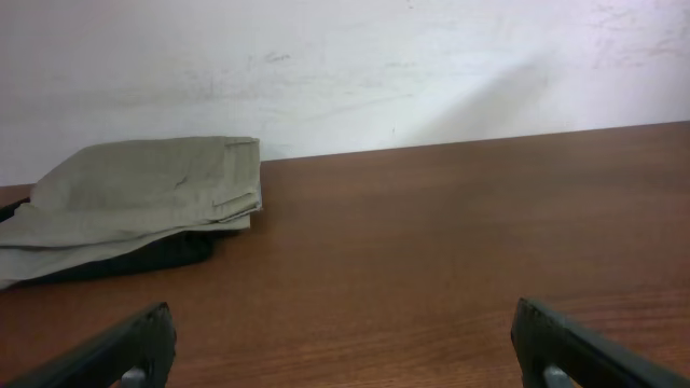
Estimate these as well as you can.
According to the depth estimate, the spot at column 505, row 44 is 22.3 inches from the camera.
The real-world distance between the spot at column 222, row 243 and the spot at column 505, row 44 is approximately 20.8 inches.
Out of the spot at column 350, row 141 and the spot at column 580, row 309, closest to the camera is the spot at column 580, row 309.
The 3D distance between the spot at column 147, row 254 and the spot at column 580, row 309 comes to 17.1 inches.
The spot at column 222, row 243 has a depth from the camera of 16.6 inches.
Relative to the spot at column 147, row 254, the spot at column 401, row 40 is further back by 6.5 inches.
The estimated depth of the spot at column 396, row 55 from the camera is 22.1 inches.
